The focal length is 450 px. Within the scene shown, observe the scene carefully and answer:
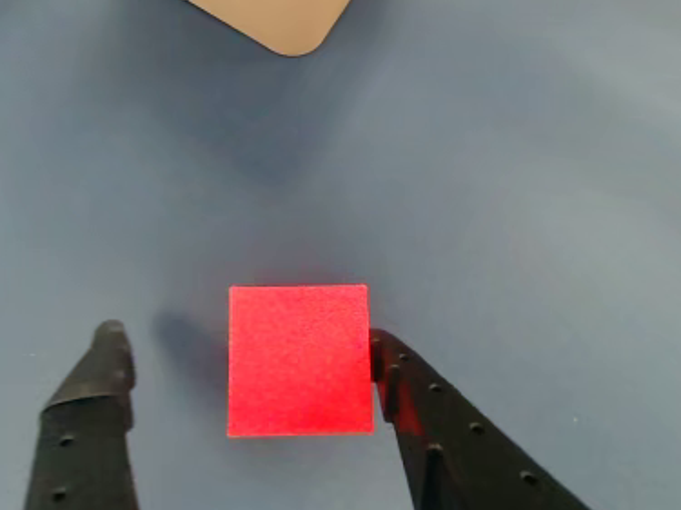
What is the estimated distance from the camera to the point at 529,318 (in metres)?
0.161

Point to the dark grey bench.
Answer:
(661, 186)

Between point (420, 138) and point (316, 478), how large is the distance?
0.114 m

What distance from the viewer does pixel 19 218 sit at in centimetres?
13.2

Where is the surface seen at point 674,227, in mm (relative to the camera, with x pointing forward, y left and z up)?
(173, -117, 11)

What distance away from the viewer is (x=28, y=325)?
131 millimetres

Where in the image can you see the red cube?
[300,360]

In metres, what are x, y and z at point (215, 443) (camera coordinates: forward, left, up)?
(0.138, 0.038, -0.056)

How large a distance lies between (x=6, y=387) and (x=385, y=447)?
0.379 feet

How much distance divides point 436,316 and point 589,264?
57mm

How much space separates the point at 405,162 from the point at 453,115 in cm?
2.6

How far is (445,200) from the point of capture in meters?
0.159

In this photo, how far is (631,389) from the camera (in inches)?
6.48

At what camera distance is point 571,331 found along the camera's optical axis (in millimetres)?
163

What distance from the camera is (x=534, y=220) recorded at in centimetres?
16.4

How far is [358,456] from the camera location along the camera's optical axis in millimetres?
144
